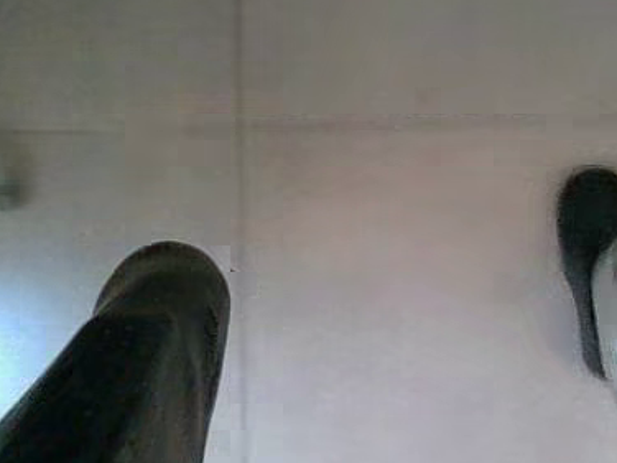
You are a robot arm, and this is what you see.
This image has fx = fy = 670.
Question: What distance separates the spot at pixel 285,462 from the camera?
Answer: about 640 millimetres

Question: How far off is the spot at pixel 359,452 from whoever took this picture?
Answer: about 623 millimetres

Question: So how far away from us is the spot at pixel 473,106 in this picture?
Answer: about 584 millimetres

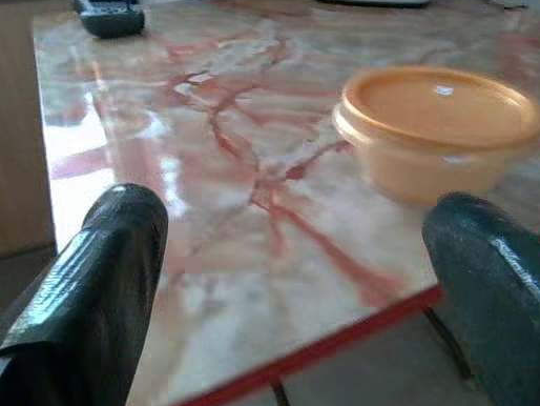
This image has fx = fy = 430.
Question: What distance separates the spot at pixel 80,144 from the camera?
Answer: about 341 millimetres

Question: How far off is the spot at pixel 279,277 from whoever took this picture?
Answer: about 217 millimetres

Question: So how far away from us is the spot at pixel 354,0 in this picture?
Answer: about 798 millimetres

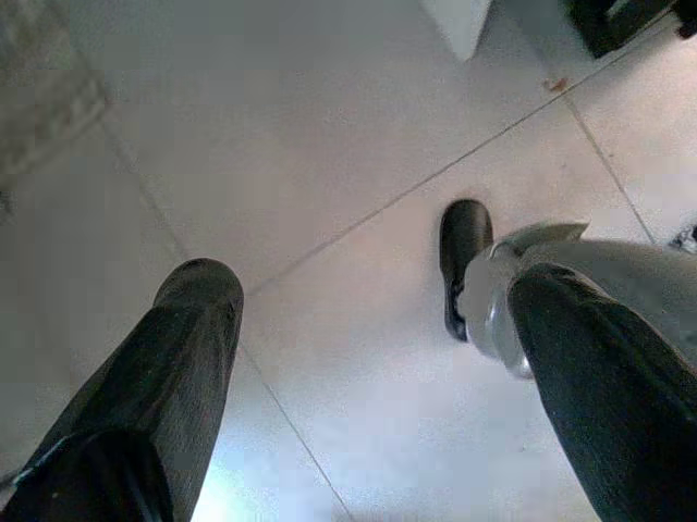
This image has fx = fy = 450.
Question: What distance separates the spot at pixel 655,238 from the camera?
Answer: about 562 millimetres

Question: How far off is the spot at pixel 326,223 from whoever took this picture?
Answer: about 625 millimetres

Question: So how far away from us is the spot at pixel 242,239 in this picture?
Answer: about 651 millimetres

